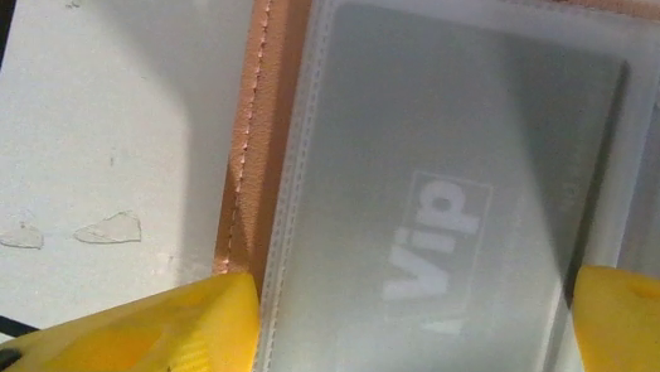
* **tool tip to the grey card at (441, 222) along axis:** 0.3 in
